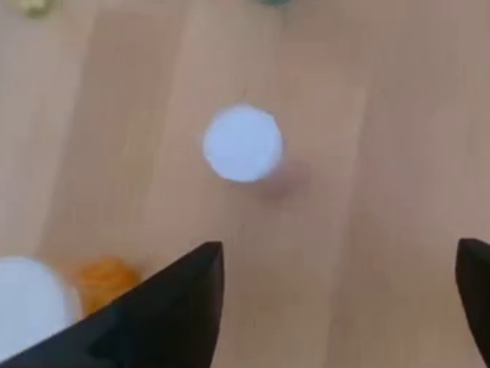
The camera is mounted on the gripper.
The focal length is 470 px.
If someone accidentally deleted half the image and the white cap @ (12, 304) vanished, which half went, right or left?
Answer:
left
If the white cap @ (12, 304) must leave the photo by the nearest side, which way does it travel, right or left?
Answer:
left
